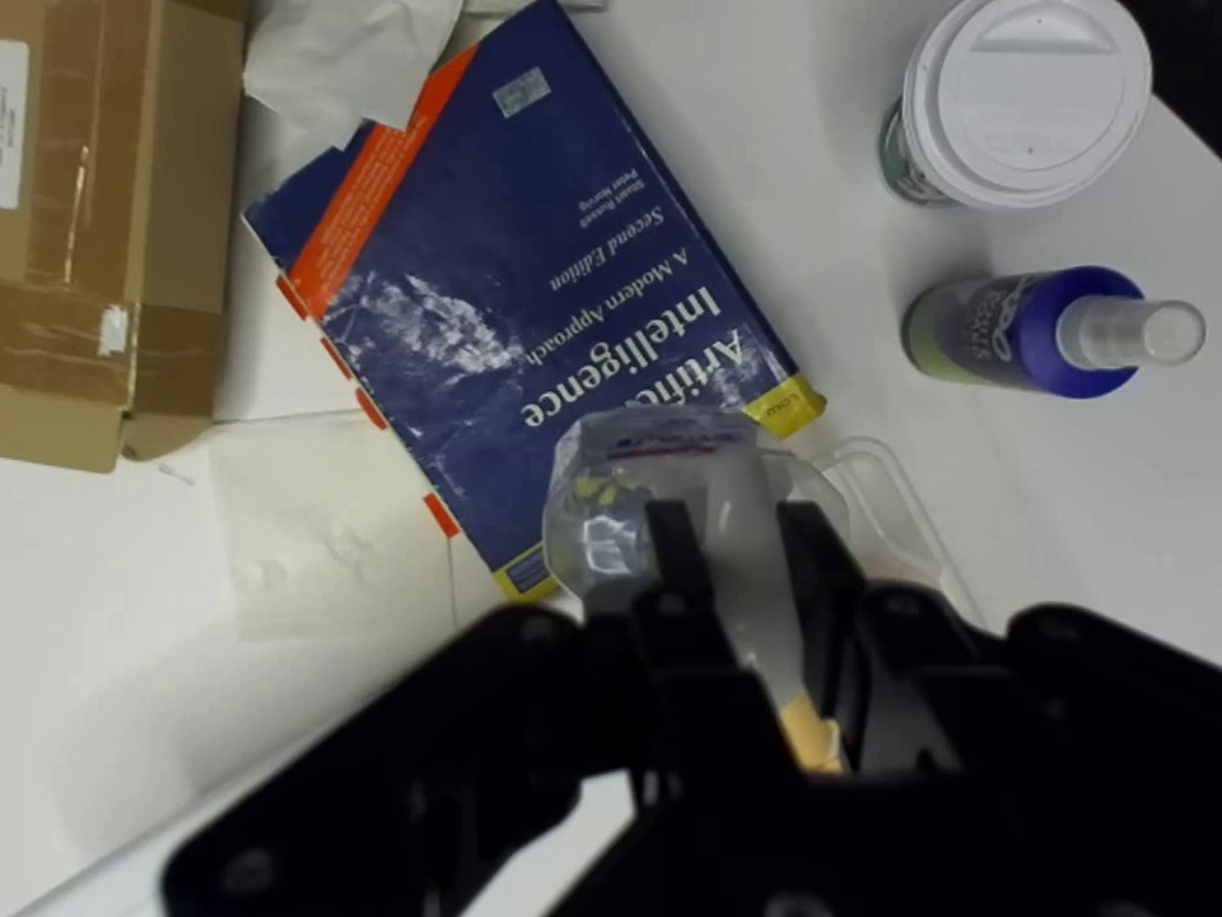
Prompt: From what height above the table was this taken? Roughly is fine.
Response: 50 centimeters

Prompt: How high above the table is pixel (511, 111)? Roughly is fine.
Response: 4 centimeters

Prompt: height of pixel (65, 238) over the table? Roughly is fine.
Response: 6 centimeters

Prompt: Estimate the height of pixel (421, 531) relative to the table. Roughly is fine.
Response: 0 centimeters

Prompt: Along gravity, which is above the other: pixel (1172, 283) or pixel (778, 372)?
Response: pixel (778, 372)

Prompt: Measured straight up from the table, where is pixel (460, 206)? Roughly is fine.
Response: 4 centimeters

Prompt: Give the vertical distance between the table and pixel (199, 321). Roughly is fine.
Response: 4 centimeters

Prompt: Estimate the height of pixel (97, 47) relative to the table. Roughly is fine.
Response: 6 centimeters

